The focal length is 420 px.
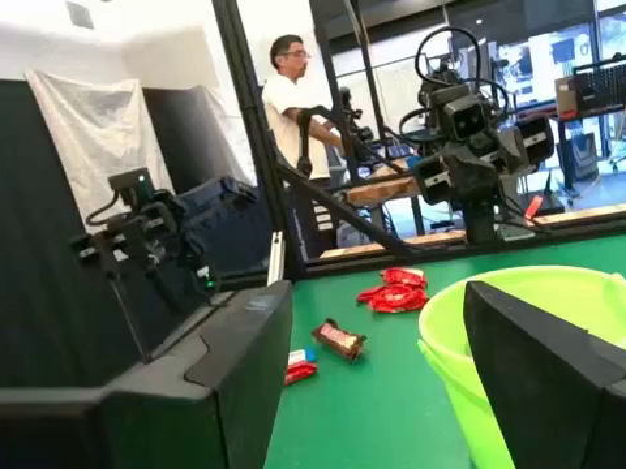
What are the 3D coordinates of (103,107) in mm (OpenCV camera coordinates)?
(-1239, -758, 2623)

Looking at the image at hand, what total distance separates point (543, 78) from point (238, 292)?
3904mm

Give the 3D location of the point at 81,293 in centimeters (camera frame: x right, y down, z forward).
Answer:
(-116.4, 30.0, 224.2)

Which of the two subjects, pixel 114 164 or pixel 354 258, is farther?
pixel 114 164

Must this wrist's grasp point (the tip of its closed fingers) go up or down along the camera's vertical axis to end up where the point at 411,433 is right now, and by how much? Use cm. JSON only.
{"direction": "down", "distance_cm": 15.1}

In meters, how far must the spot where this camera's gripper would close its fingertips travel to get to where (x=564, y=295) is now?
0.281

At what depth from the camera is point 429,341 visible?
268 millimetres

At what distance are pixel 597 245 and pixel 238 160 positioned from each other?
305.1 cm

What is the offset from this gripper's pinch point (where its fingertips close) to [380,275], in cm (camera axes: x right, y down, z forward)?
(10.2, 5.5, 64.8)

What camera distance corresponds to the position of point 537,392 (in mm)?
72

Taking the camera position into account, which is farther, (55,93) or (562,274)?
(55,93)

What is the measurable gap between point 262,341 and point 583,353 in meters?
0.055

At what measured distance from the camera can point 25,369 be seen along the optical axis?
1902 mm

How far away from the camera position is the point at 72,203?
91.07 inches

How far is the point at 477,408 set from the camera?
25.0 cm

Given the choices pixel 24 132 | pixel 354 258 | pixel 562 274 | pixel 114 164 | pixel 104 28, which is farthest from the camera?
pixel 104 28

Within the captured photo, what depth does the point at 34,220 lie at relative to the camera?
2.102m

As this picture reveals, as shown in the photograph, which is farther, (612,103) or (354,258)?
(612,103)

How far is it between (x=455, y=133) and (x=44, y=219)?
2.176 metres

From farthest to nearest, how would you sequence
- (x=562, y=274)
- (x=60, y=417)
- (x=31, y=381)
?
(x=31, y=381), (x=562, y=274), (x=60, y=417)

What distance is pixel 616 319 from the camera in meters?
0.282

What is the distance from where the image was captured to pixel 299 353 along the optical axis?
0.523m

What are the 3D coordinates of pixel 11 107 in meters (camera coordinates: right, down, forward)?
(-1.436, -0.608, 2.137)

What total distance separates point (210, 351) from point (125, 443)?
0.032m

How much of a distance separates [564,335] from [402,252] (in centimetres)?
72.5

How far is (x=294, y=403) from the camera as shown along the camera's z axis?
1.461ft

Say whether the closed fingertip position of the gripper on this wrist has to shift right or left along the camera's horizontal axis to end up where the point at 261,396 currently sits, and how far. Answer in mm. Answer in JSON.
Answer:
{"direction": "left", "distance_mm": 29}
